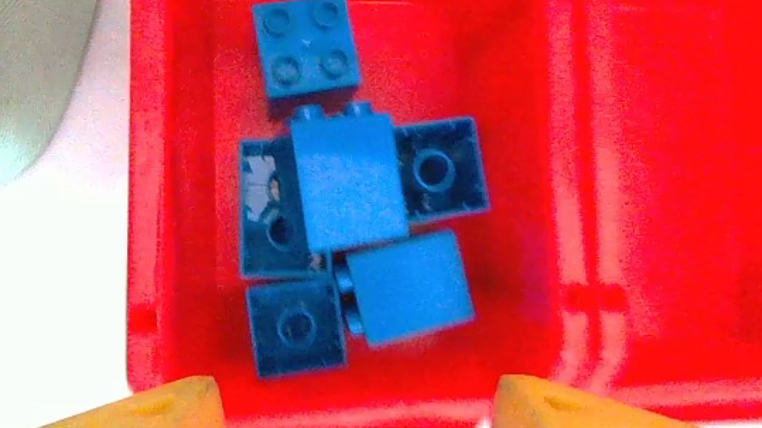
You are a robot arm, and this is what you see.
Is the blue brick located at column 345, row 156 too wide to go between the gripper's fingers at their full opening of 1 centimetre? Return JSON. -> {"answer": true}
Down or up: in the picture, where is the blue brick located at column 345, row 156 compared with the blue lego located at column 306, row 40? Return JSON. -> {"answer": "down"}
